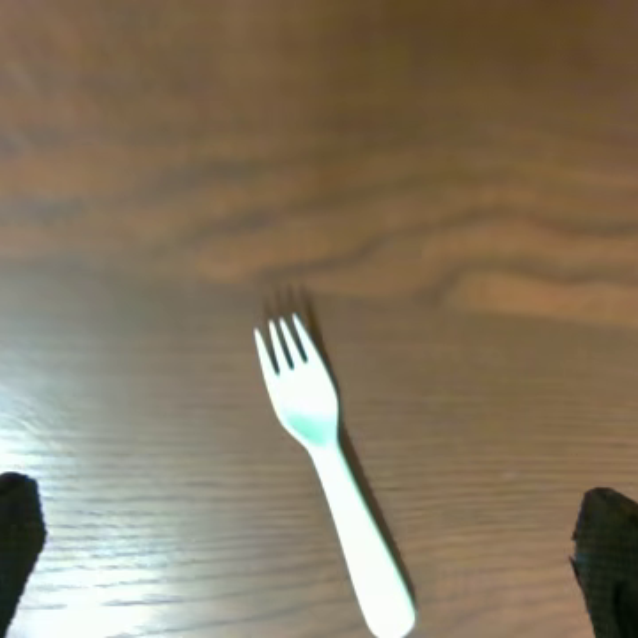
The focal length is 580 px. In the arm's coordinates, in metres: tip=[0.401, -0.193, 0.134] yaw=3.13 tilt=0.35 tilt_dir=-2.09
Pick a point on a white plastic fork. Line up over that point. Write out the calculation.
White plastic fork: pixel (298, 381)
Spot straight below the gripper: (243, 357)
Error right in the picture ≈ 0.023 m
Error up in the picture ≈ -0.011 m
Picture right, in the arm's axes = (cos(yaw), sin(yaw)) = (cos(3.13), sin(3.13)) = (-1.000, 0.012)
Picture up, in the arm's axes = (-sin(yaw), cos(yaw)) = (-0.012, -1.000)
Move = error right · picture right + error up · picture up = 0.023 · (-1.000, 0.012) + (-0.011) · (-0.012, -1.000) = (-0.023, 0.011) m
Target = tip + move = (0.401, -0.193) + (-0.023, 0.011) = (0.378, -0.182) m
Distance to move = √((-0.023)² + 0.011²) = 0.025 m
Lined up before the move (within 0.02 m)? 0.025 ≥ 0.02, so no
